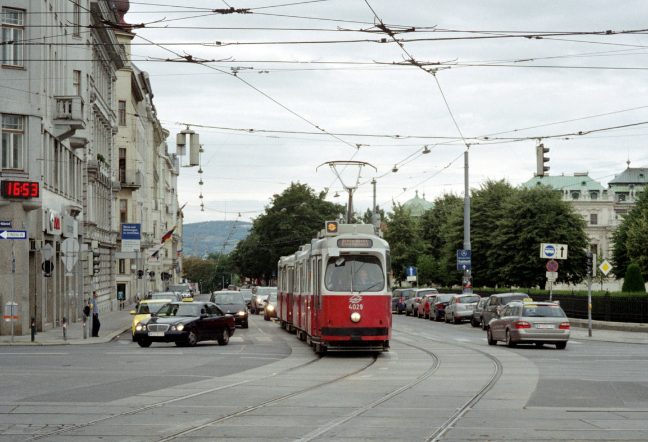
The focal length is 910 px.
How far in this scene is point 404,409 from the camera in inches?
496

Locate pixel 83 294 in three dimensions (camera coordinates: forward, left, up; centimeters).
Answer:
(4763, 1260, -384)

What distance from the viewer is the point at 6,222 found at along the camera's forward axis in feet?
98.6

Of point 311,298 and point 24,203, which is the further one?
point 24,203

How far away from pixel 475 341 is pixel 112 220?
34.8 meters

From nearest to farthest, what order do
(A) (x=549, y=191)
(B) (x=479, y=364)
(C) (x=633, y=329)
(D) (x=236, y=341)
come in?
1. (B) (x=479, y=364)
2. (D) (x=236, y=341)
3. (C) (x=633, y=329)
4. (A) (x=549, y=191)

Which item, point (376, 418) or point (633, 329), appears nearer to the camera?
point (376, 418)

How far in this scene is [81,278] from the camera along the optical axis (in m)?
47.3

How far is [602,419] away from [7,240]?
24.6 metres

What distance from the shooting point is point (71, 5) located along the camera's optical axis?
3976 cm

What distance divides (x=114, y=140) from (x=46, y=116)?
85.7 feet

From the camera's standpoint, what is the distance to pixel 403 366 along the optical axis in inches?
798

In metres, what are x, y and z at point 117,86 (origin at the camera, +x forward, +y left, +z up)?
(73.13, 16.63, 10.78)

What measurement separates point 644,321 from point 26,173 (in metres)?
25.7

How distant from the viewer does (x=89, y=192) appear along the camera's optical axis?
4886cm

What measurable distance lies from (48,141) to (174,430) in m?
27.4

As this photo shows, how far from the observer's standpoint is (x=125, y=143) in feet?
238

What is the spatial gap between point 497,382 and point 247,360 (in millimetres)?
7454

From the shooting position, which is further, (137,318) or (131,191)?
(131,191)

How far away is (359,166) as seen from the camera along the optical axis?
34028 millimetres

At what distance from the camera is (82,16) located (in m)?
41.8

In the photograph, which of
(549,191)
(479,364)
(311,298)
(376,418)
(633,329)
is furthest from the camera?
(549,191)

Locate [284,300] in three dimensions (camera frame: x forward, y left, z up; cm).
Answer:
(3800, 167, -333)
